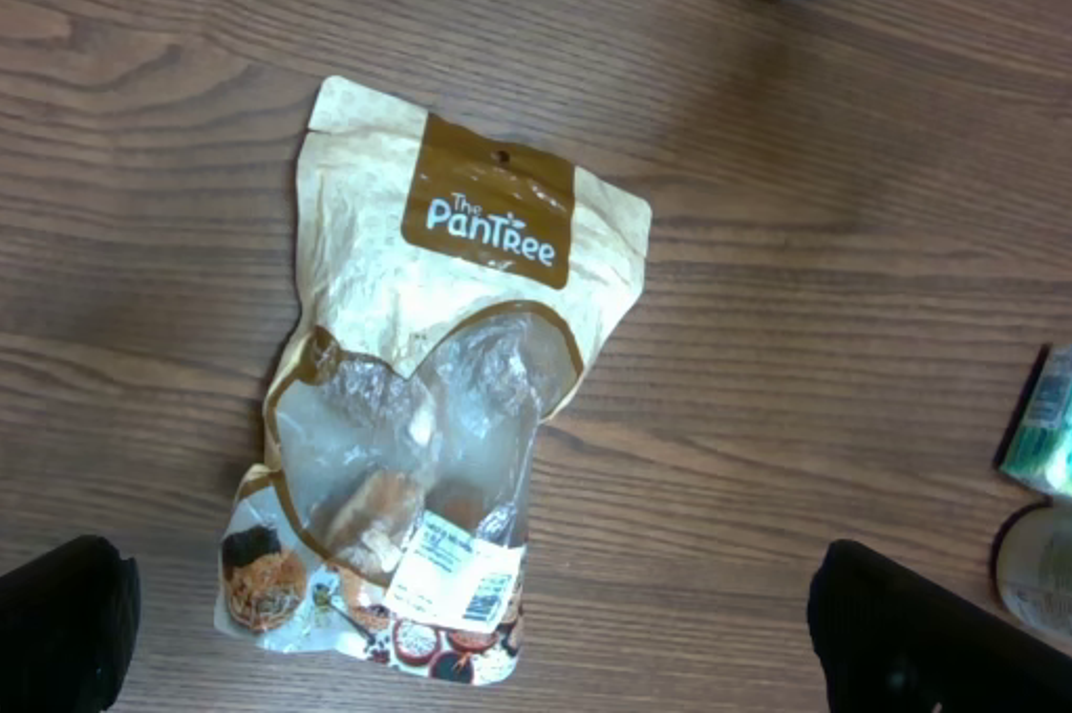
Between the white barcode sticker at 456,575 and the green packet, the one closer to the camera is the white barcode sticker.
The span of the white barcode sticker at 456,575 from edge to edge is 4.5 centimeters.
